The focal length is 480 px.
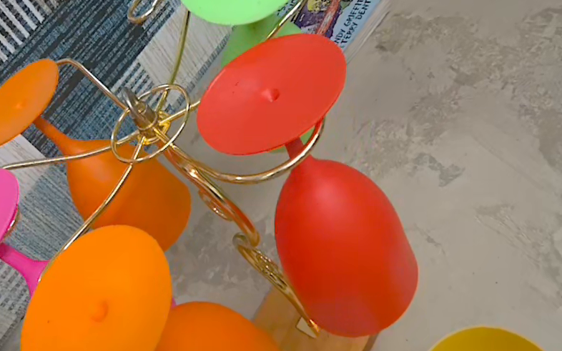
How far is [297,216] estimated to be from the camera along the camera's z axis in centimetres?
27.4

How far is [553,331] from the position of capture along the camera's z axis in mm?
448

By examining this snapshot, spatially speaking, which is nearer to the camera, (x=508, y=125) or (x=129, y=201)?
(x=129, y=201)

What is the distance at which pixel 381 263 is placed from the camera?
283mm

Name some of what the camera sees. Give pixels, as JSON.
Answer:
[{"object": "wine glass rack", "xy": [153, 121]}]

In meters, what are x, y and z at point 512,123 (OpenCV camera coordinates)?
(0.264, -0.057, 0.581)

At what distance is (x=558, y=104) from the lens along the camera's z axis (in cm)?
57.2

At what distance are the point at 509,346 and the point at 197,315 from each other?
191 millimetres

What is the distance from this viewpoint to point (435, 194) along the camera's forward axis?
0.564 metres

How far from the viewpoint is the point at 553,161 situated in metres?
0.535

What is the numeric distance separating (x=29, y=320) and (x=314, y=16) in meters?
0.679

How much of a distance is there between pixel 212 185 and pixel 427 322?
0.932 ft

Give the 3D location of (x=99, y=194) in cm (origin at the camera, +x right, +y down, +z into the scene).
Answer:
(-14.8, 1.4, 37.4)

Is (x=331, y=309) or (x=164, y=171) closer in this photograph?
(x=331, y=309)

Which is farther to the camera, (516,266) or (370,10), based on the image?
(370,10)

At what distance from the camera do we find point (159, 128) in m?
0.286

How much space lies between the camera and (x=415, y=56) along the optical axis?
0.697 m

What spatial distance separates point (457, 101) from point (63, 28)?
55.4cm
